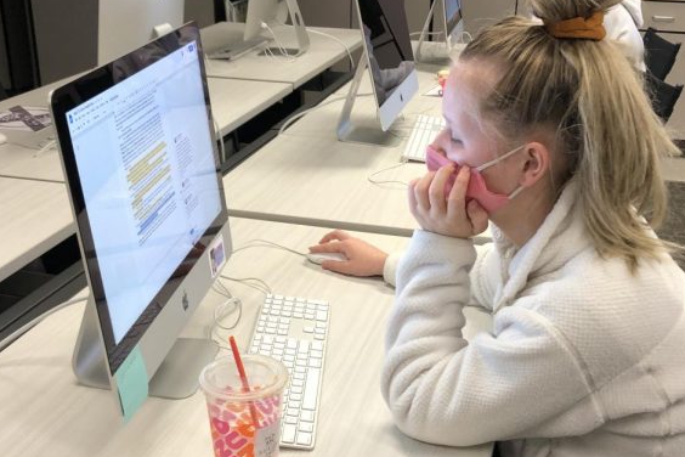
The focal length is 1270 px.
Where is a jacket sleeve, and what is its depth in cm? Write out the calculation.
Position in the image: (476, 365)
Edges: (398, 294), (569, 433)
Size in pixels = sqrt((569 - 398)^2 + (433 - 294)^2) = 220 px
Real size ≈ 24.0 cm
Depth = focal length * real size / size in pixels = 1270 * 24.0 / 220 = 138.5 cm
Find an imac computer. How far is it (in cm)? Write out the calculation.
Position in the image: (142, 213)
Edges: (128, 413), (146, 45)
Size in pixels = sqrt((146 - 128)^2 + (413 - 45)^2) = 368 px
Real size ≈ 40.9 cm
Depth = focal length * real size / size in pixels = 1270 * 40.9 / 368 = 141.1 cm
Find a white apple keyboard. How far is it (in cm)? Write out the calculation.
Position in the image: (300, 357)
Edges: (289, 295), (304, 449)
Size in pixels = sqrt((304 - 289)^2 + (449 - 295)^2) = 155 px
Real size ≈ 19.5 cm
Depth = focal length * real size / size in pixels = 1270 * 19.5 / 155 = 159.8 cm
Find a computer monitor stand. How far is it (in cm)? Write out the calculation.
Position in the image: (163, 377)
Edges: (74, 350), (201, 370)
Size in pixels = sqrt((201 - 74)^2 + (370 - 350)^2) = 129 px
Real size ≈ 15.4 cm
Depth = focal length * real size / size in pixels = 1270 * 15.4 / 129 = 151.6 cm
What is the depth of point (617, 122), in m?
1.359
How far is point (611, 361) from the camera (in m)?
1.316
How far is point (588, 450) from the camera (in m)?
1.407
